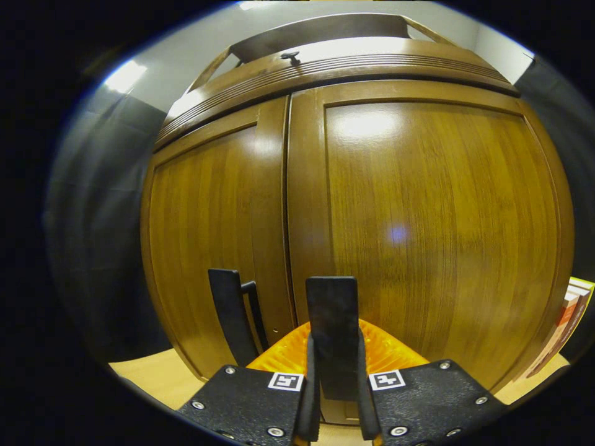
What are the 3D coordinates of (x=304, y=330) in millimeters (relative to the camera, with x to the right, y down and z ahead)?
(2, 86, 122)

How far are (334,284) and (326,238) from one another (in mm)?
46

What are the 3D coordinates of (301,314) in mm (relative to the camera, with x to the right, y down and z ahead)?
(0, 87, 152)

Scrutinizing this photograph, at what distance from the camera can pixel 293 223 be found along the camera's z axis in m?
0.158

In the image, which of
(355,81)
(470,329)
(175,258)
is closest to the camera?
(470,329)

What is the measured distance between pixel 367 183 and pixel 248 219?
107 millimetres

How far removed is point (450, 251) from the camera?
4.41 inches

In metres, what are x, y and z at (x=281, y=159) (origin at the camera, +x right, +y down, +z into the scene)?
(-0.015, -0.063, 0.166)

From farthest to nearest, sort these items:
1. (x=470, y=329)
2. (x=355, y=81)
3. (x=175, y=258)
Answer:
(x=175, y=258), (x=355, y=81), (x=470, y=329)

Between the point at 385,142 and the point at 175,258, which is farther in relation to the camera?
the point at 175,258

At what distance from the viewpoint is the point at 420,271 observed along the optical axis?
0.121m

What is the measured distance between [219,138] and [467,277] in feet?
0.955

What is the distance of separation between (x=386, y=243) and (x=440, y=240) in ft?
0.137

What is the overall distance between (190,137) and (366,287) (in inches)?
11.76

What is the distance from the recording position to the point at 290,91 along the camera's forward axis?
0.179 metres

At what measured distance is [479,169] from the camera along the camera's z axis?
10.2cm

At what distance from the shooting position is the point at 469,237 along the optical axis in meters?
0.106

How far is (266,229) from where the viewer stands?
0.550 feet

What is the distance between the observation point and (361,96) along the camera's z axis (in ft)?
0.464

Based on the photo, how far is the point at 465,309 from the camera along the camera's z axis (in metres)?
0.101

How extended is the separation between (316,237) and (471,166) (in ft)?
0.471

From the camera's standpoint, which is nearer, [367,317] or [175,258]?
[367,317]

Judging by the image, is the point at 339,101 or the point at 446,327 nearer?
the point at 446,327
